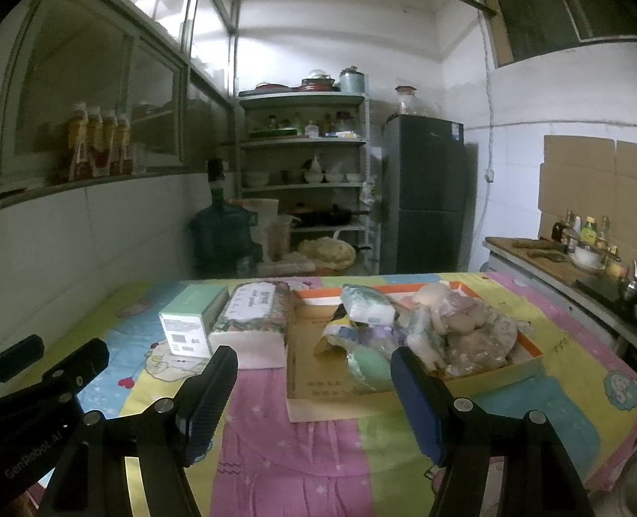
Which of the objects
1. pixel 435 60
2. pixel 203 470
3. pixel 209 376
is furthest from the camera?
pixel 435 60

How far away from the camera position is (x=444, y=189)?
1.882 metres

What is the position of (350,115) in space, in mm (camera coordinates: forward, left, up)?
(2086, -271, 1225)

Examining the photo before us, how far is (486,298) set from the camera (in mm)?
436

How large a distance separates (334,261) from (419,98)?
1.947m

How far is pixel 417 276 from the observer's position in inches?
21.86

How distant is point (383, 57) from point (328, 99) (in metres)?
0.854

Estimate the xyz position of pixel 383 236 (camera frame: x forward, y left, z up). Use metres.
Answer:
(2.297, -0.559, 0.197)

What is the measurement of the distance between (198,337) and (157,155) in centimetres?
96.6

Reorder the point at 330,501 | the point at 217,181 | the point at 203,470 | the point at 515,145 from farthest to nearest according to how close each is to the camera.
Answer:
the point at 515,145 → the point at 217,181 → the point at 203,470 → the point at 330,501

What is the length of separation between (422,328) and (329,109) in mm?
2302

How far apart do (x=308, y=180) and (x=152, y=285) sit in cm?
163.5

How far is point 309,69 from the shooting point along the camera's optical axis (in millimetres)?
2024

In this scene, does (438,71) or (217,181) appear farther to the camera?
(438,71)

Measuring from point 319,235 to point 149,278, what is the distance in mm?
1570

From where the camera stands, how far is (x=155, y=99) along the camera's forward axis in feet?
2.709

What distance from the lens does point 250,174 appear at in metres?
1.957

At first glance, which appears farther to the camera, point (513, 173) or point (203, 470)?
point (513, 173)

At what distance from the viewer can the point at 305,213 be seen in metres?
2.109

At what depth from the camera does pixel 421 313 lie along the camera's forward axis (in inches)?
11.95

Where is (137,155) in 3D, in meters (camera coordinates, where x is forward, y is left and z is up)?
(0.624, 0.526, 0.311)

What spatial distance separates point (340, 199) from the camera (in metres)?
2.291

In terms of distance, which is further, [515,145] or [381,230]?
[381,230]
